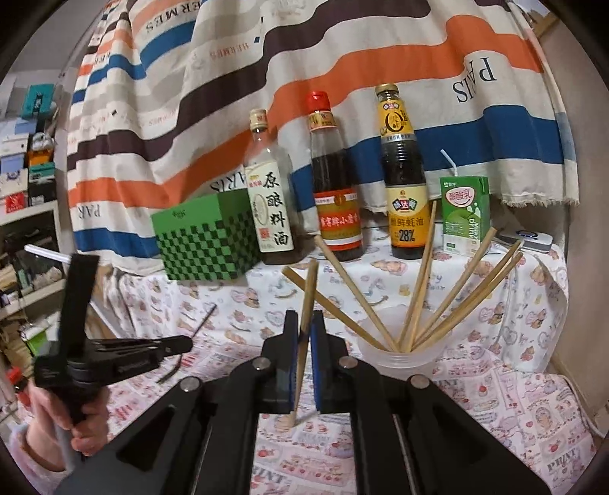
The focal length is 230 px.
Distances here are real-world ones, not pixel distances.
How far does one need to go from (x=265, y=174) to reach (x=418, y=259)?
0.250m

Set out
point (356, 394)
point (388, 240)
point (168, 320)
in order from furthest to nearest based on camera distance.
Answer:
point (168, 320), point (388, 240), point (356, 394)

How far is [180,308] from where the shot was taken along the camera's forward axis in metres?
0.438

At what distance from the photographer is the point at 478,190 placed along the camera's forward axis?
0.721ft

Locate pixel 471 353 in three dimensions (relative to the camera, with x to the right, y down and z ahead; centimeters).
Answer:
(25.5, 14.6, 26.2)

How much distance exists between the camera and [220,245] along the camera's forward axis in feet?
1.081

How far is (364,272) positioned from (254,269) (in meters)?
0.172

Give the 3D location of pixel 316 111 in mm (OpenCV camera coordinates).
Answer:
(19, -209, 288)

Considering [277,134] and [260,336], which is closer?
[277,134]

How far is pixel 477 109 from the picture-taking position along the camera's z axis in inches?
8.24

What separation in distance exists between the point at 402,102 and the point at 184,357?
1.835 feet

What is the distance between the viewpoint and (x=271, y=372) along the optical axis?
77mm

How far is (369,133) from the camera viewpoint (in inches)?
11.36

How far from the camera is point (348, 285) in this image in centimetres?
25.7

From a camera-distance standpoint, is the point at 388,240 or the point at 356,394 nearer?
the point at 356,394

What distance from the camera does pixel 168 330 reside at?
1.539 ft

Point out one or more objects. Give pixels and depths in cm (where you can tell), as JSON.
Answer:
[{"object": "green drink carton", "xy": [462, 213], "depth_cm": 25.2}, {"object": "translucent plastic cup", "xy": [400, 350]}]

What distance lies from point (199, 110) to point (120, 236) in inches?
14.09
